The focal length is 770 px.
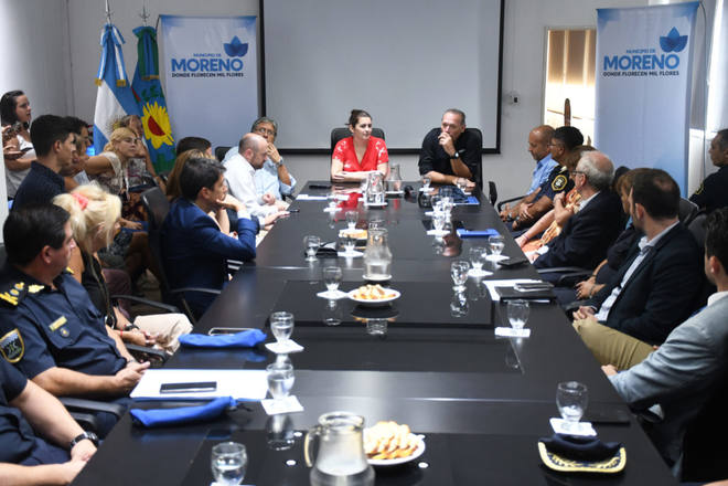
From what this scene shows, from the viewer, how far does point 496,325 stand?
2488mm

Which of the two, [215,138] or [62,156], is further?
[215,138]

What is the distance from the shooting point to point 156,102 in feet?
23.9

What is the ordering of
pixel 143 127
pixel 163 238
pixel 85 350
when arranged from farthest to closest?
pixel 143 127
pixel 163 238
pixel 85 350

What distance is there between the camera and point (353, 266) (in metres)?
3.31

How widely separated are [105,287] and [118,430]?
52.8 inches

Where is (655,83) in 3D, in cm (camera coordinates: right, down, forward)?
(249, -136, 656)

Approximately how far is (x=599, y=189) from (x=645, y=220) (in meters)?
1.11

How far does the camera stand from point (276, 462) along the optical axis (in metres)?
1.59

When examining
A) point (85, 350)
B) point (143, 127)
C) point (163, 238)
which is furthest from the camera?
point (143, 127)

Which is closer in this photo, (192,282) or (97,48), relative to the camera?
(192,282)

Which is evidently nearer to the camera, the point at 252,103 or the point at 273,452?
the point at 273,452

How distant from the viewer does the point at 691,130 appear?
278 inches

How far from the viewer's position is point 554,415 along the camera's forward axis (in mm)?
1822

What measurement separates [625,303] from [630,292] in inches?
1.9

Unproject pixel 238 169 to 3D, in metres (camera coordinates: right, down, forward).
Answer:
(-0.87, -0.51, 5.36)

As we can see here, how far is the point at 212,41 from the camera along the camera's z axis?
741 cm

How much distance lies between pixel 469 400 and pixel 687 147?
5355 millimetres

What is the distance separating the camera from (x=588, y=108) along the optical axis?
942 cm

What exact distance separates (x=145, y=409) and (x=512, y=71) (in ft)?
22.2

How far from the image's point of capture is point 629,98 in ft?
21.8

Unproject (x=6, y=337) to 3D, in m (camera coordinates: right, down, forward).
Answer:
(-0.98, 0.26, 2.12)

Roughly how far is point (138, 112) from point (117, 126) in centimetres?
49
